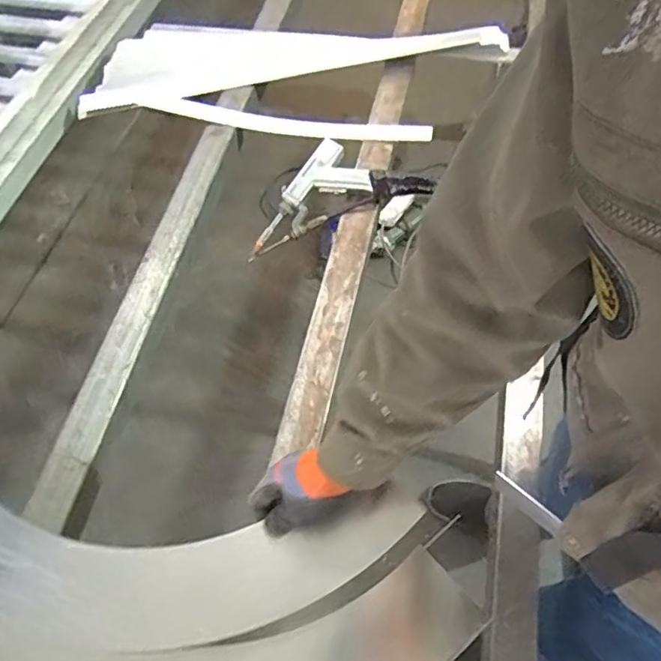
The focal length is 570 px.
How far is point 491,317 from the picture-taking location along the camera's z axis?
0.451 m

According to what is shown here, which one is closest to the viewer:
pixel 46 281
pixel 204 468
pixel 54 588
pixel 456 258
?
pixel 456 258

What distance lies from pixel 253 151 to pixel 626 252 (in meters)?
1.552

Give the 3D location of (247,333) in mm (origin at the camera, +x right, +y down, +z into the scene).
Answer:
(-230, 7, 1597)

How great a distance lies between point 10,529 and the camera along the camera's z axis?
65.8 centimetres

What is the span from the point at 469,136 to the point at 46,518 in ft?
2.046

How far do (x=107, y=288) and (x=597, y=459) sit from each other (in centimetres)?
154.2

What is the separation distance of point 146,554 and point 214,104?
2.879 ft

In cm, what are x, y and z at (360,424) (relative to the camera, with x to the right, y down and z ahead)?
(2.8, 8.9, 54.6)

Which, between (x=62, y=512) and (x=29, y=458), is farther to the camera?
(x=29, y=458)

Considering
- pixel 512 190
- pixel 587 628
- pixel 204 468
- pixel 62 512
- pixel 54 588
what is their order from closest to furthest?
pixel 512 190, pixel 54 588, pixel 62 512, pixel 587 628, pixel 204 468

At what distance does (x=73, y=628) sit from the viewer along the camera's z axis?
608 mm

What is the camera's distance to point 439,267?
1.463ft

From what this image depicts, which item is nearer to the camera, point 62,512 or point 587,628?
point 62,512

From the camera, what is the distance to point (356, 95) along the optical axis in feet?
4.466

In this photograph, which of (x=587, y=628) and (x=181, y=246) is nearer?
(x=587, y=628)

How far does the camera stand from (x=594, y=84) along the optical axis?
252 millimetres

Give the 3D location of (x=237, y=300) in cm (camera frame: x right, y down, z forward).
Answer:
(-26.4, -8.6, 163.8)

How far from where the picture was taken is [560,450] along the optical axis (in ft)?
2.516

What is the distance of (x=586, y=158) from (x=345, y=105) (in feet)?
3.844

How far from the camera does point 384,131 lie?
1.072 m

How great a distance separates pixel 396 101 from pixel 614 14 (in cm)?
93.4

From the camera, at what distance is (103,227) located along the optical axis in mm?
1950
